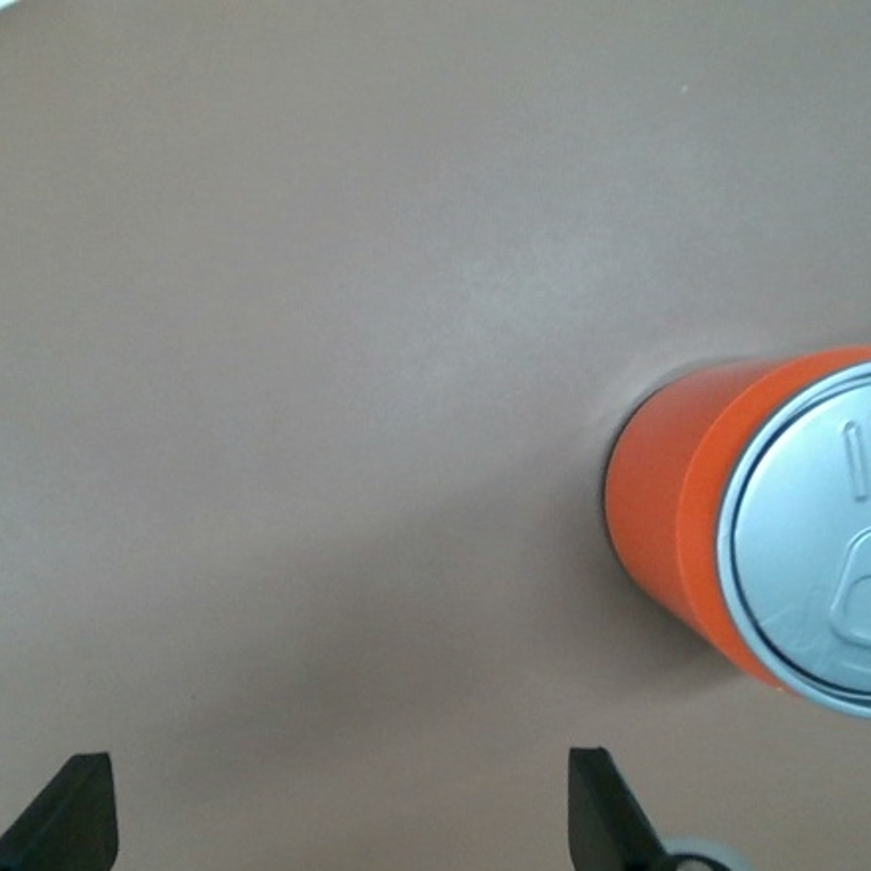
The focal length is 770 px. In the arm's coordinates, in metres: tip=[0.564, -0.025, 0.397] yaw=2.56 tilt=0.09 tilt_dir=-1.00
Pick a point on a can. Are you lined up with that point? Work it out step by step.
Can: at (820, 509)
Going straight down, the gripper lands at: (421, 521)
Offset right in the picture ≈ 0.192 m
Offset up in the picture ≈ 0.030 m
Picture right, in the arm's axes = (cos(yaw), sin(yaw)) = (cos(2.56), sin(2.56)) = (-0.836, 0.549)
Picture up, in the arm's axes = (-sin(yaw), cos(yaw)) = (-0.549, -0.836)
Move = offset right · picture right + offset up · picture up = 0.192 · (-0.836, 0.549) + 0.030 · (-0.549, -0.836) = (-0.177, 0.080) m
Target = tip + move = (0.564, -0.025) + (-0.177, 0.080) = (0.387, 0.055) m
Distance to move = √((-0.177)² + 0.080²) = 0.194 m
Lined up (within 0.02 m)? 0.194 ≥ 0.02, so no
